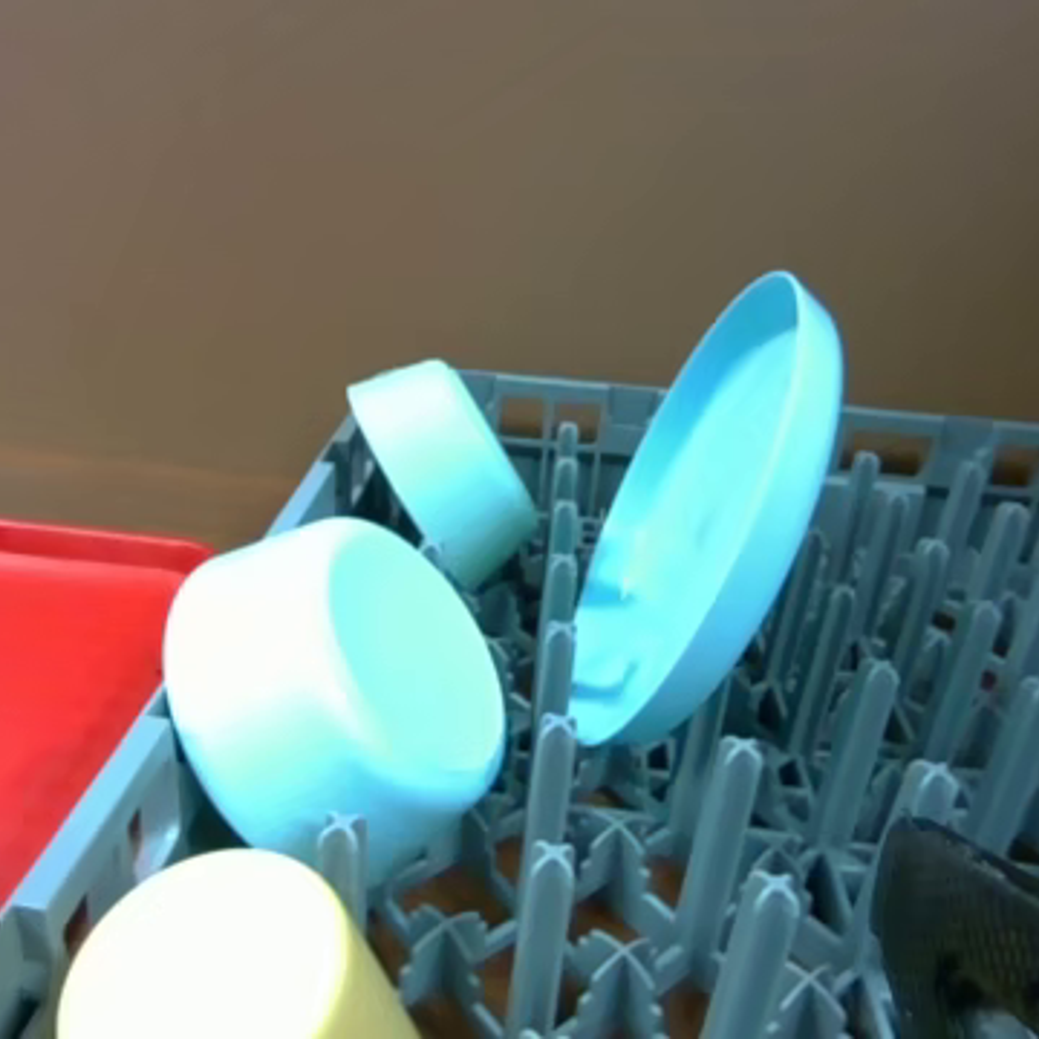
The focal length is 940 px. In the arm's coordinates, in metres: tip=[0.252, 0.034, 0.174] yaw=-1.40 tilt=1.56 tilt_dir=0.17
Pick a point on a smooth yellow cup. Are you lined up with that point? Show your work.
Smooth yellow cup: pixel (223, 953)
Spot straight below the gripper: below the picture
Offset right in the picture ≈ -0.034 m
Offset up in the picture ≈ 0.054 m
Picture right, in the arm's axes = (cos(yaw), sin(yaw)) = (cos(-1.40), sin(-1.40)) = (0.170, -0.985)
Picture up, in the arm's axes = (-sin(yaw), cos(yaw)) = (0.985, 0.170)
Move = offset right × picture right + offset up × picture up = -0.034 × (0.170, -0.985) + 0.054 × (0.985, 0.170) = (0.047, 0.043) m
New position = tip + move = (0.252, 0.034) + (0.047, 0.043) = (0.299, 0.077) m
Distance to move = √(0.047² + 0.043²) = 0.064 m
Lined up (within 0.02 m)? 0.064 ≥ 0.02, so no
